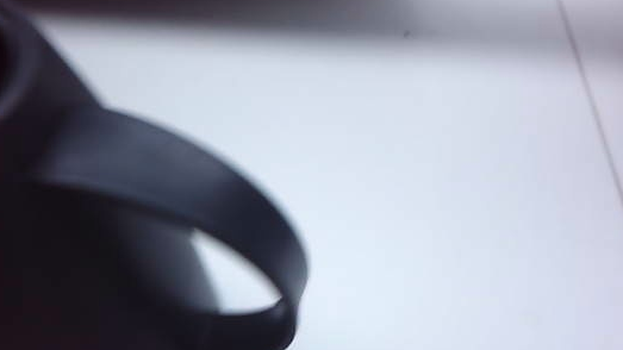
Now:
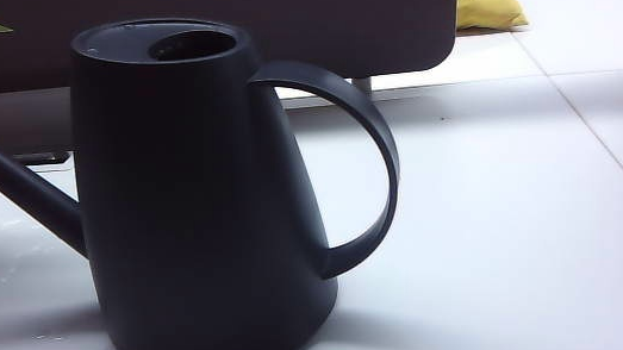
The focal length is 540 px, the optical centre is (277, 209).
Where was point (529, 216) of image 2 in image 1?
[485, 239]
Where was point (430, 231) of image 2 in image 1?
[358, 248]
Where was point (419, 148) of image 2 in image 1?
[370, 85]
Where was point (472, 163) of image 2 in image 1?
[431, 127]
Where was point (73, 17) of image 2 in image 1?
out of view
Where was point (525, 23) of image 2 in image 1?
out of view
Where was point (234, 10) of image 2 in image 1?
out of view
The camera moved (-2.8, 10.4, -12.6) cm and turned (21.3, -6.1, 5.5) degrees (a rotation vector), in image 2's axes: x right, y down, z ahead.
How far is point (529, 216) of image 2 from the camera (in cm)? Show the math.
In image 1: (485, 239)
Lens distortion: small
With the camera's turn undone = (485, 239) rotated by (-21.3, 6.1, -5.5) degrees = (591, 435)
Parallax in y = 435 - 216 = 219 px
Pixels from centre = 435 - 209 = 226 px
Depth = (focal length × move down - pixels from centre × move ahead) / parallax = (540 × 10.4 - 226 × (-12.6)) / 219 = (5616 - (-2847.6)) / 219 = 8463.6 / 219 = 38.6 cm
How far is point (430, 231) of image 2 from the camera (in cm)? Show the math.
In image 1: (358, 248)
Lens distortion: small
With the camera's turn undone = (358, 248) rotated by (-21.3, 6.1, -5.5) degrees = (445, 457)
Parallax in y = 457 - 231 = 226 px
Pixels from centre = 457 - 209 = 248 px
Depth = (focal length × move down - pixels from centre × move ahead) / parallax = (540 × 10.4 - 248 × (-12.6)) / 226 = (5616 - (-3124.8)) / 226 = 8740.8 / 226 = 38.7 cm
